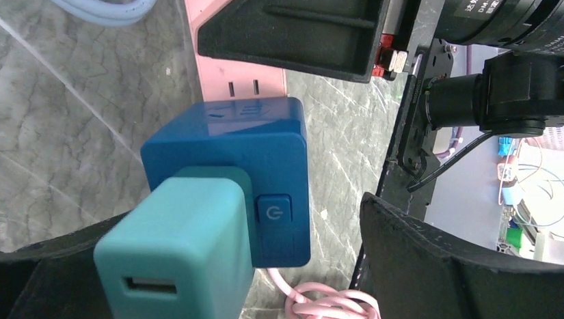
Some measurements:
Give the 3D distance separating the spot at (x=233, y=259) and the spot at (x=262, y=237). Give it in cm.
2.8 cm

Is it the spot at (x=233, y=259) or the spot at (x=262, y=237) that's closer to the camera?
the spot at (x=233, y=259)

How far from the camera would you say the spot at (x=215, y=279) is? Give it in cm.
6.8 cm

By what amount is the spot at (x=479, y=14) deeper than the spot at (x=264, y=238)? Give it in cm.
2.6 cm

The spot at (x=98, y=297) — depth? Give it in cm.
8.0 cm

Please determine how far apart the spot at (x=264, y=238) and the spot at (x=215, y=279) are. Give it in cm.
4.1 cm

